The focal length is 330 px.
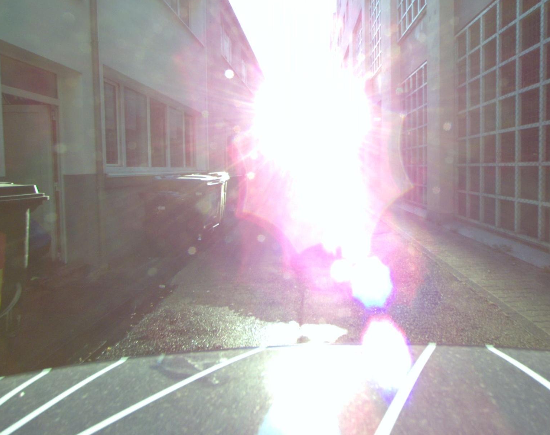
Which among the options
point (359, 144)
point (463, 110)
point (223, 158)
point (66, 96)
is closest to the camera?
point (66, 96)

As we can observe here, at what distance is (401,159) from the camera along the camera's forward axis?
11387mm

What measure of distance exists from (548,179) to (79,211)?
635cm

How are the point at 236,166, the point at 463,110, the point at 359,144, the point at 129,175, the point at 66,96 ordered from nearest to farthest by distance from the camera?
the point at 66,96 < the point at 129,175 < the point at 463,110 < the point at 236,166 < the point at 359,144

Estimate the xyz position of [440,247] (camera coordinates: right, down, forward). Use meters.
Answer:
(3.21, 0.58, 6.01)

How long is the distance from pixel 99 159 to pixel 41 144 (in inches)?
26.5

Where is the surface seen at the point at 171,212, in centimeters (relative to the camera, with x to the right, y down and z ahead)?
(-156, -11, 550)

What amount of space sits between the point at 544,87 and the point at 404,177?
7269 millimetres

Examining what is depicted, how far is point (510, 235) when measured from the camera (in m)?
5.38

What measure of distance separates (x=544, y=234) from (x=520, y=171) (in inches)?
42.6

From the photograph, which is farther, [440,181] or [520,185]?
[440,181]

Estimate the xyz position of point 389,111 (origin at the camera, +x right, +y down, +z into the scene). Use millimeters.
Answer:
(4346, -3970, 11466)

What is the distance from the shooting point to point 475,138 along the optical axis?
272 inches

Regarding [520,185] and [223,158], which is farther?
[223,158]

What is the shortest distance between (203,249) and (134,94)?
3.20m

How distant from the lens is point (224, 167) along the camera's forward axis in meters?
11.6

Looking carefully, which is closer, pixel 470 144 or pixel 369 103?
pixel 470 144

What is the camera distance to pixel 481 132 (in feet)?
22.3

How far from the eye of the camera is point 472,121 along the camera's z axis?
687 centimetres

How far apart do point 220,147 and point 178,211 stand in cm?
573

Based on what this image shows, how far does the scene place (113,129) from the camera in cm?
586

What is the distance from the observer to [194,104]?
341 inches

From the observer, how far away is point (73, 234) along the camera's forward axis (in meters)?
4.76
